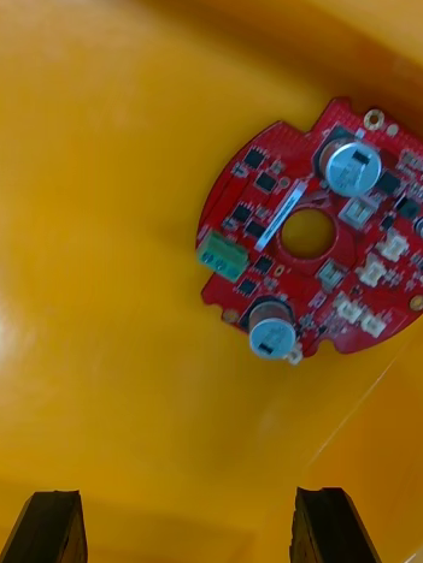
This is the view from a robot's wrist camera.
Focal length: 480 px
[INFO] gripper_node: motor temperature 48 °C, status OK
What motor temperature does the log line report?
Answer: The log line reports a motor temperature of 48 °C.
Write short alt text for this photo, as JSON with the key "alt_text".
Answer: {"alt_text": "A red circuit board lying on a yellow surface, with two dark gripper fingers at the bottom edge"}
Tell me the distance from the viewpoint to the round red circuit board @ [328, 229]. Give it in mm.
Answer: 170
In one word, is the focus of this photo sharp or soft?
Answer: Soft
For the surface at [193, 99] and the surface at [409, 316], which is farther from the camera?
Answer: surface at [409, 316]
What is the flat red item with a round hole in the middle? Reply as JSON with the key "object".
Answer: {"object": "circuit board"}
